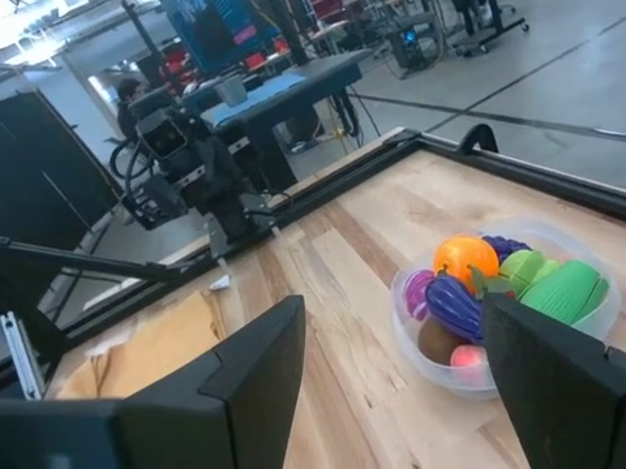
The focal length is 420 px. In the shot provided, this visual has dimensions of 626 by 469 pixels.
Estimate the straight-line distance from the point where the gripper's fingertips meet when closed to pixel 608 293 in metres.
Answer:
0.255

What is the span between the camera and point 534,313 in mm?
87

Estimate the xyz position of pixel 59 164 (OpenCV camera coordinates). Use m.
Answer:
(-2.798, -0.774, 4.977)

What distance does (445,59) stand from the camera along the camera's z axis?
505.9 centimetres

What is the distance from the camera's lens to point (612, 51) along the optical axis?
3.054m

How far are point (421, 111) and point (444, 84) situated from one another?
2.060 ft

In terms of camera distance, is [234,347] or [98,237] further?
[98,237]

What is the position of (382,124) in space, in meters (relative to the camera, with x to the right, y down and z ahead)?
(0.680, -1.065, 4.066)

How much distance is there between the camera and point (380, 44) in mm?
5558

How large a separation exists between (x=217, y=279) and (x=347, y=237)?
0.771 feet

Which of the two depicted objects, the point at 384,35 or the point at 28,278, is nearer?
the point at 28,278

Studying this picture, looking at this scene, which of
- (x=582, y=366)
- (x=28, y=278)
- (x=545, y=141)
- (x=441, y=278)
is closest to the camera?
(x=582, y=366)

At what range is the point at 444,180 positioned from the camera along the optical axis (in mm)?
644

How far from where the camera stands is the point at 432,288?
32.0 cm

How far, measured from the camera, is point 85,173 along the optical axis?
5285 millimetres

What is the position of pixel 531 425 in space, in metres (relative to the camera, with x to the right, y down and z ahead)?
(0.042, 0.037, 0.078)

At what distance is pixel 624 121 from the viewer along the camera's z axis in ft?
7.185

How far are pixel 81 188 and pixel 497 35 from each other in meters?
5.017

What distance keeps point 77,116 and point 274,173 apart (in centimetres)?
466.5

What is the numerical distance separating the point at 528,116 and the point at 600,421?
319.4 centimetres

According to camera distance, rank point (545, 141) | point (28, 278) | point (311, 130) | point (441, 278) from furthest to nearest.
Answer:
point (311, 130) > point (545, 141) > point (28, 278) > point (441, 278)

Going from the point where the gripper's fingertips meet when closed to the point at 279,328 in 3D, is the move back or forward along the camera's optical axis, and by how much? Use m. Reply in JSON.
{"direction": "back", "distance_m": 0.023}

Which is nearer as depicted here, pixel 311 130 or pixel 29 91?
pixel 311 130

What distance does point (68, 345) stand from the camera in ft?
2.479

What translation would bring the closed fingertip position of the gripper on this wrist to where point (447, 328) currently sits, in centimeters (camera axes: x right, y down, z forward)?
(8.1, 5.2, 20.4)

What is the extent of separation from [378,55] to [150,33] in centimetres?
292.7

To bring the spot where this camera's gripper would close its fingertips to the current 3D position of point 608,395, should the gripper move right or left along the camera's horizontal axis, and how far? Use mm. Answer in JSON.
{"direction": "right", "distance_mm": 21}
